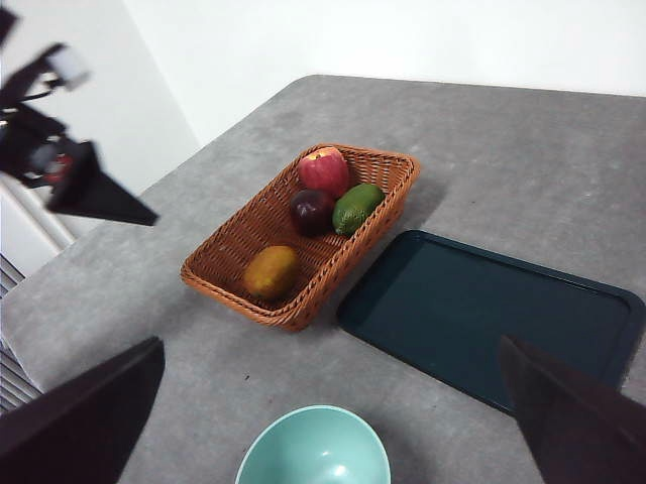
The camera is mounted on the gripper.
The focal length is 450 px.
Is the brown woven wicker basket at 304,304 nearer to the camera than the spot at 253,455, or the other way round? the spot at 253,455
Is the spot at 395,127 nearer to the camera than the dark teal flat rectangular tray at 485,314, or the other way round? the dark teal flat rectangular tray at 485,314
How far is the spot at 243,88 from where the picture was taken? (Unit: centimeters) 124.9 centimeters
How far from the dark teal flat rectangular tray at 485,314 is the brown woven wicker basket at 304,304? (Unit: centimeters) 18.2 centimeters
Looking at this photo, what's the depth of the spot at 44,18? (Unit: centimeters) 120.4 centimeters
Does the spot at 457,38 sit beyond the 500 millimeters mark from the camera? yes
